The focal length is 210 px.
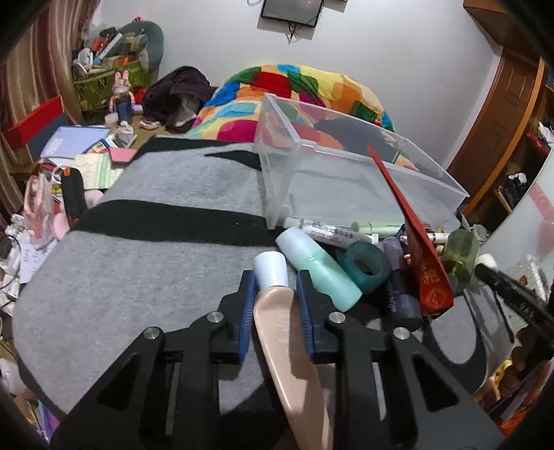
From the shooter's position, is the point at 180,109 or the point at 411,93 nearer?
the point at 180,109

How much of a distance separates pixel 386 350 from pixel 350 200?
4.99 inches

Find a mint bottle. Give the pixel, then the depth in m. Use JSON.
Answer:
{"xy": [319, 270], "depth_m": 0.135}

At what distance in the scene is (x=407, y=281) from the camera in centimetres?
12.7

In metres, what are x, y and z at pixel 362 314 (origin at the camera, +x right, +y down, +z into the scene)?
(0.058, 0.063, 0.128)

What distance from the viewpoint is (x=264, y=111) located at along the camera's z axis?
222 mm

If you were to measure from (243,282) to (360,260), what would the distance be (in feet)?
0.319

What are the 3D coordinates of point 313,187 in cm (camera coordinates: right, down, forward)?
(2.7, -2.6, 15.2)

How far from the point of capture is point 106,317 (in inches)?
3.32

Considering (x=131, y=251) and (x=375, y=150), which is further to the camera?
(x=375, y=150)

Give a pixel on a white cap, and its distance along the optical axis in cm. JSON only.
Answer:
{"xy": [270, 271], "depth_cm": 12.1}

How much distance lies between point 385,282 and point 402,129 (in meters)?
2.159

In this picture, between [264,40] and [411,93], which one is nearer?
[264,40]

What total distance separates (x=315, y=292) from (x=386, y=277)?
0.246 ft

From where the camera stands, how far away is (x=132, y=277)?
0.358 ft

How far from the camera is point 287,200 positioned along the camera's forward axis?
156mm

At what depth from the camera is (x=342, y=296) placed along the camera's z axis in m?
0.127

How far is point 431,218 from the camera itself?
21.2cm

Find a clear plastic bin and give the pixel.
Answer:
(346, 177)

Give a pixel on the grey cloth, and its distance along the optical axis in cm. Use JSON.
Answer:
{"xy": [156, 270], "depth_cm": 11.8}

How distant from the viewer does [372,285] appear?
0.447 feet
